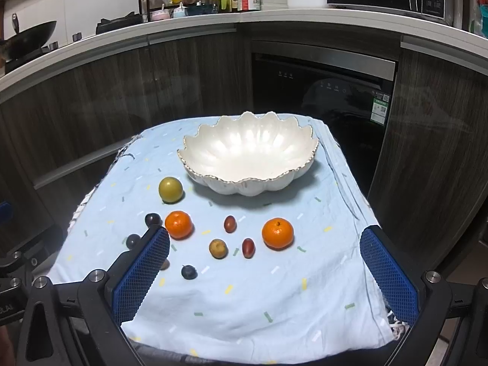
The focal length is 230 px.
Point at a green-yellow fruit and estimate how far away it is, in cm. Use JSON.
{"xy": [170, 187], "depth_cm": 40.2}
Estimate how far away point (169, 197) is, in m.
0.40
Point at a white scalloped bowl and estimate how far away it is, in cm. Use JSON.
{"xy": [250, 154], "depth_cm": 54.0}
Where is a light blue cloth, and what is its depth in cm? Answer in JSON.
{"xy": [306, 301], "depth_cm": 24.4}
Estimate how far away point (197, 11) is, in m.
0.80
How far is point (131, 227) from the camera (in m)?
0.35
